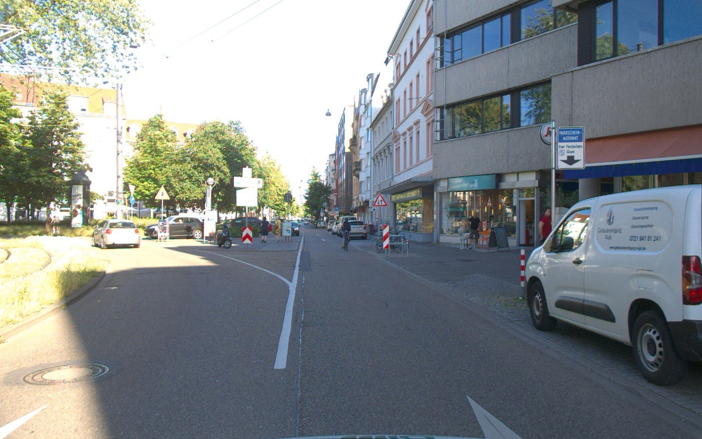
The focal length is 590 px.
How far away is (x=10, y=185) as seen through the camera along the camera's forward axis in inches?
2350

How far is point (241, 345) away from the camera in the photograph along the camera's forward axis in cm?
710

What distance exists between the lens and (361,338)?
745 centimetres

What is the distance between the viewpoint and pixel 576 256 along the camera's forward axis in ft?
24.0

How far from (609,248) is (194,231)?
3786 centimetres

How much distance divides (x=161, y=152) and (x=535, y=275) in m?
55.1

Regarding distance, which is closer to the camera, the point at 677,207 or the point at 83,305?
the point at 677,207

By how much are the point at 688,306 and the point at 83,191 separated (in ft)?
171

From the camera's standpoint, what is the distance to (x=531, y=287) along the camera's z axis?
876 cm

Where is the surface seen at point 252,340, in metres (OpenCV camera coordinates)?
(-1.30, 1.48, 7.35)

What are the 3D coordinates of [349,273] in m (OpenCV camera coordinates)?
(-0.20, 1.55, 16.62)

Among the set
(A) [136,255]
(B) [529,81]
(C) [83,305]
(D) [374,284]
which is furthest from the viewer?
(B) [529,81]

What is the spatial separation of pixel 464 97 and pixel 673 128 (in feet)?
57.7

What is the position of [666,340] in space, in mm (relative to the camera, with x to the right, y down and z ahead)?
(2908, 1118, 5546)

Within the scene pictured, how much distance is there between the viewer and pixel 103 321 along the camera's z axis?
8.92 metres

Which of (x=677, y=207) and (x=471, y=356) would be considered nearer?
(x=677, y=207)

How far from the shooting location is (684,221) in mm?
5399

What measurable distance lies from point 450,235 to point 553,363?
26.9 meters

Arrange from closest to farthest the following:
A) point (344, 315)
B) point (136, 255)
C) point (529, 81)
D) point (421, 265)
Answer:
point (344, 315) < point (421, 265) < point (136, 255) < point (529, 81)

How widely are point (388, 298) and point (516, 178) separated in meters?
19.3

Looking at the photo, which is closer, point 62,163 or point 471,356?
point 471,356

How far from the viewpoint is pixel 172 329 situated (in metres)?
8.11

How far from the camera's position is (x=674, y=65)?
48.1ft
